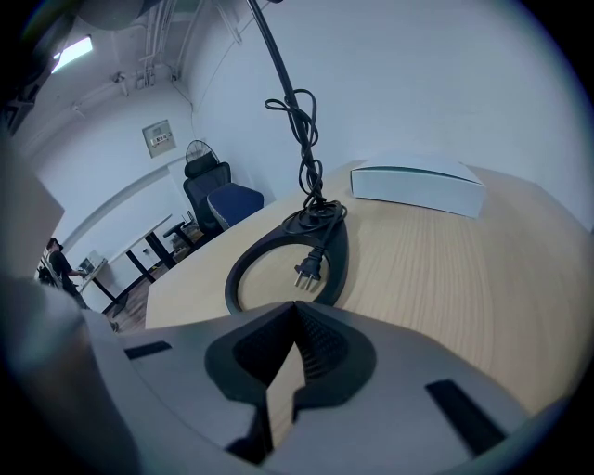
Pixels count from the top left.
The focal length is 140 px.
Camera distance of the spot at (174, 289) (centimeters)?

19.0 cm

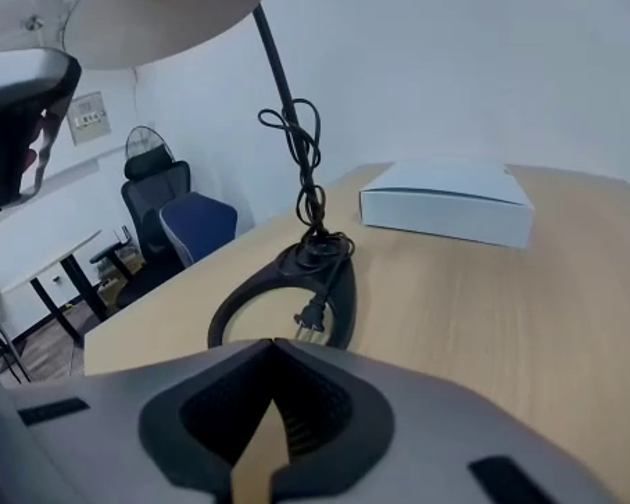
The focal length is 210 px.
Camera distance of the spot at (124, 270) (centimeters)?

90.2 cm

